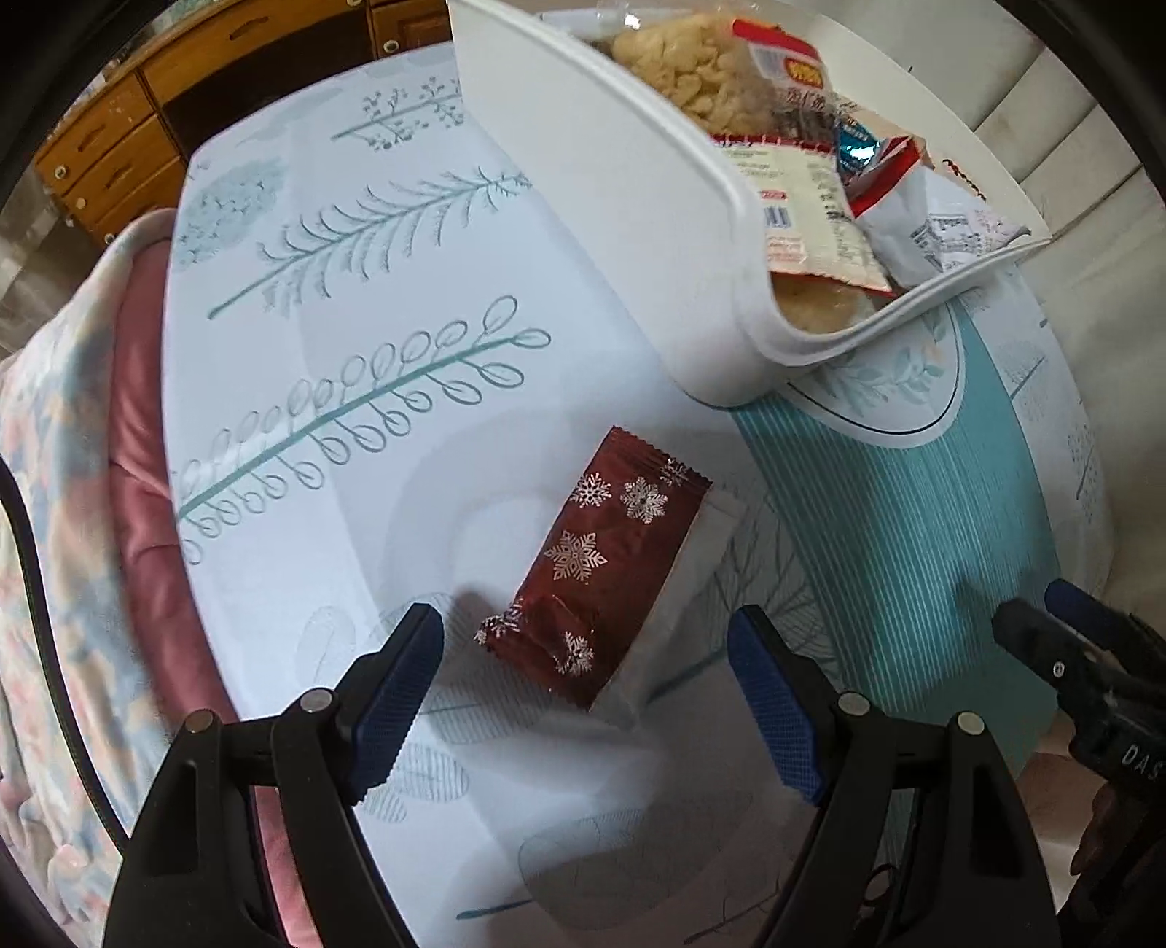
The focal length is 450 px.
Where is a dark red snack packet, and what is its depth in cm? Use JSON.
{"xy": [605, 577], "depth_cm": 12.6}
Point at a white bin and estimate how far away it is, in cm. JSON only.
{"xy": [635, 219], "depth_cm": 11.1}
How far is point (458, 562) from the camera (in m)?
0.134
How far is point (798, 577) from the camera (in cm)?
14.7
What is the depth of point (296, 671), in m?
0.120
